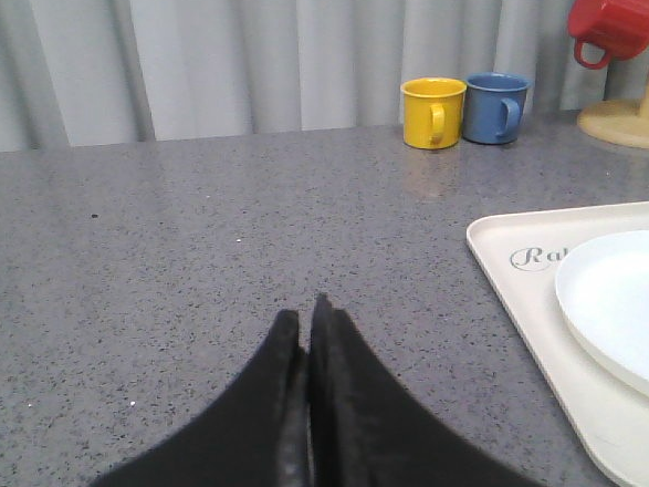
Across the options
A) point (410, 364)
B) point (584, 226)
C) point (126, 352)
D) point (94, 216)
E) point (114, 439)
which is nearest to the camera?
point (114, 439)

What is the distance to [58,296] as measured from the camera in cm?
43.1

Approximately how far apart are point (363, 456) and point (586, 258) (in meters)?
0.392

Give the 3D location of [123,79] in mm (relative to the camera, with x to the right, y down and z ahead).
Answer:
(-259, -212, 691)

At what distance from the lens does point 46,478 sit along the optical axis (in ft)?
0.957

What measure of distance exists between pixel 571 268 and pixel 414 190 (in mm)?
195

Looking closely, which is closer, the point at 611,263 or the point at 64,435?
the point at 64,435

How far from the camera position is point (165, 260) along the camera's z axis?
0.468m

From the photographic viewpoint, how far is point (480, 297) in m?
0.403

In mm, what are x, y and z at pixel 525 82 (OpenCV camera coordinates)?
(235, -188, 634)

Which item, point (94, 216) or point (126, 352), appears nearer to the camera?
point (126, 352)

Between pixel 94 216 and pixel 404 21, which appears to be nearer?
pixel 94 216

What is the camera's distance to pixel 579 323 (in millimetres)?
366

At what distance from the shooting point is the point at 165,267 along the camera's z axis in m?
0.458

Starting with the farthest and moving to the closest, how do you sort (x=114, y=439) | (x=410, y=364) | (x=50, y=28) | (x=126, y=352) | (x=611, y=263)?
(x=50, y=28)
(x=611, y=263)
(x=126, y=352)
(x=410, y=364)
(x=114, y=439)

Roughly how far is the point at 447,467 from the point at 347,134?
2.194 feet

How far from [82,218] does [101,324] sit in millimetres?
186

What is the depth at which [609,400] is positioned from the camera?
31.6 cm

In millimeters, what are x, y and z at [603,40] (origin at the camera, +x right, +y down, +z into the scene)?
(301, -219, 589)

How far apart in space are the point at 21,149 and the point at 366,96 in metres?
0.469

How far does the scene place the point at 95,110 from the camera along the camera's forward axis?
699 millimetres

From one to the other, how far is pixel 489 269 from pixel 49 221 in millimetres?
420

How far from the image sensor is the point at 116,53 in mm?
673
